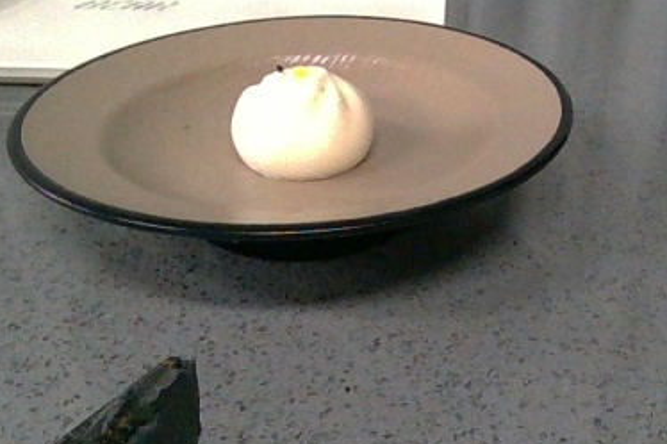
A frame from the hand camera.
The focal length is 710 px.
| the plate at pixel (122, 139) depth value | 30.3 cm |
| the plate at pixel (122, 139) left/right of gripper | left |
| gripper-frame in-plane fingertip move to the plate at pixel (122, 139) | left 13.4 cm, down 5.2 cm |
